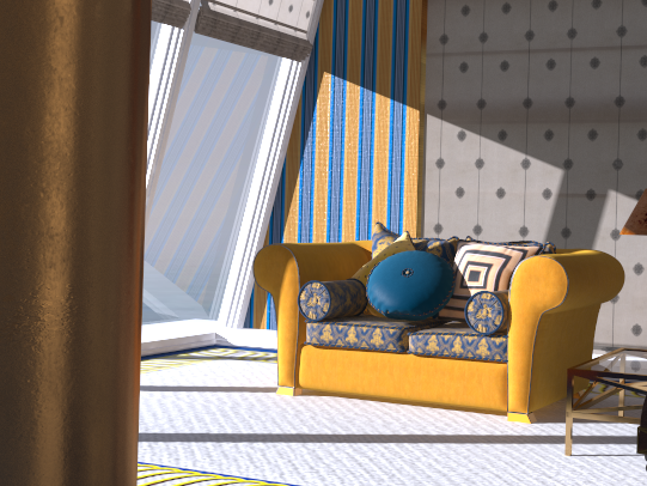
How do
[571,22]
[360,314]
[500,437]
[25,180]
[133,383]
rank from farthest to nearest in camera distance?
1. [571,22]
2. [360,314]
3. [500,437]
4. [133,383]
5. [25,180]

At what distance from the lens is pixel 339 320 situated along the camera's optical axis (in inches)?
225

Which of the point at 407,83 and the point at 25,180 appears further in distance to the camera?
the point at 407,83

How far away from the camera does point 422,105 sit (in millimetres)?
7764

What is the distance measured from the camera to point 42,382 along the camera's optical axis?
4.00ft

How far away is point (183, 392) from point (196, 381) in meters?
0.39

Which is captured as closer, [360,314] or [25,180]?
[25,180]

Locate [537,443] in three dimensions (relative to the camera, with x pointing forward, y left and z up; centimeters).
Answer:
(463, -94, -89)

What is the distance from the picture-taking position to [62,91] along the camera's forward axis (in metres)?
1.22

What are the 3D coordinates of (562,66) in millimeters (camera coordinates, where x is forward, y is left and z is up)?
(7189, -1650, 1222)

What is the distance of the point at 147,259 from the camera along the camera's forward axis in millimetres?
31967

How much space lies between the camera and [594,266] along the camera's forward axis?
5385 mm

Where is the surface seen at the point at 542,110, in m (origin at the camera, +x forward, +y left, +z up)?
(7.27, -1.52, 0.92)

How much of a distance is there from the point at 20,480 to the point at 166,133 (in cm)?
594

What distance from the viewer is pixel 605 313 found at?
7.05 meters

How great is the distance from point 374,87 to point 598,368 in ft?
12.5

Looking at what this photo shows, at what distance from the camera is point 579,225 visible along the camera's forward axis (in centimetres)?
714

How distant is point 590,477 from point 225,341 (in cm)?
440

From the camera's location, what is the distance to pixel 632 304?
22.8ft

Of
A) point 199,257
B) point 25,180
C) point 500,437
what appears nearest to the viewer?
point 25,180

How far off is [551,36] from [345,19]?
5.40 feet

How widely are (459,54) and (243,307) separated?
2591mm

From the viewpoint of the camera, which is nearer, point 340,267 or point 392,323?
point 392,323
